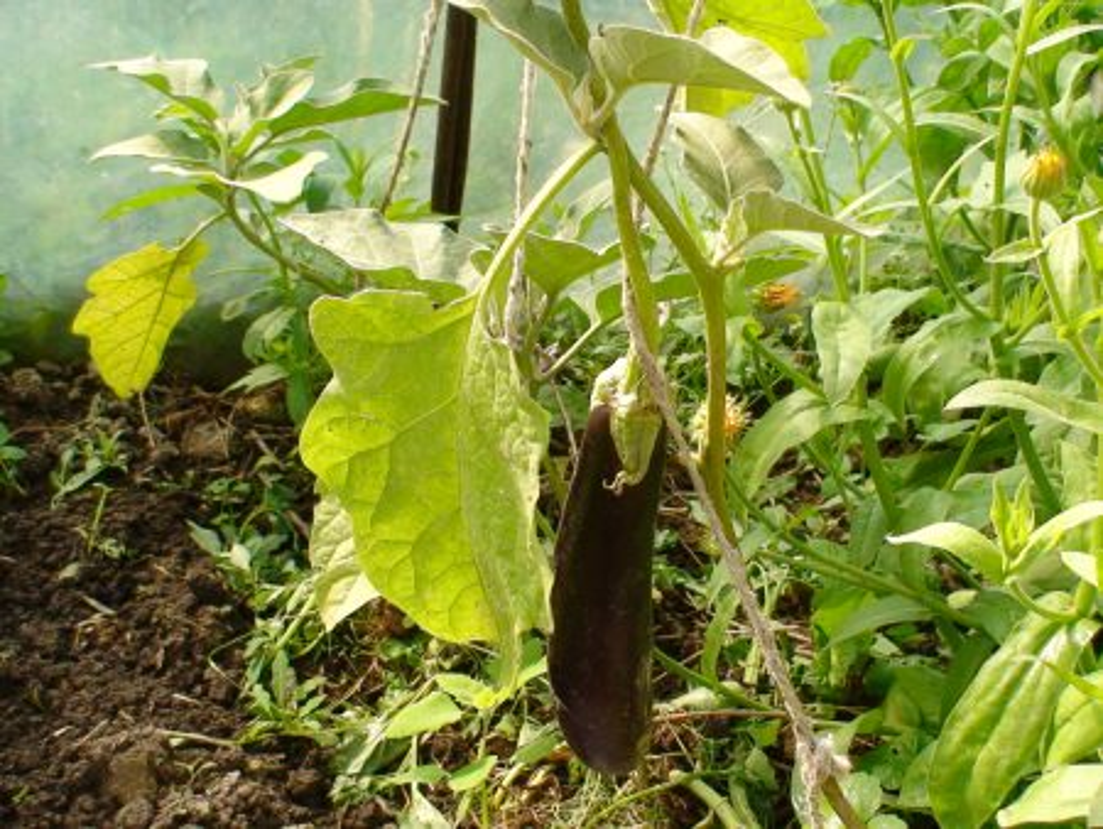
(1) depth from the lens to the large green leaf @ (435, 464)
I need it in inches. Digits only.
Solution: 39.4
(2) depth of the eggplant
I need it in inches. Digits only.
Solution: 41.8
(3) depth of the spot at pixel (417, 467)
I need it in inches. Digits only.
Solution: 39.4
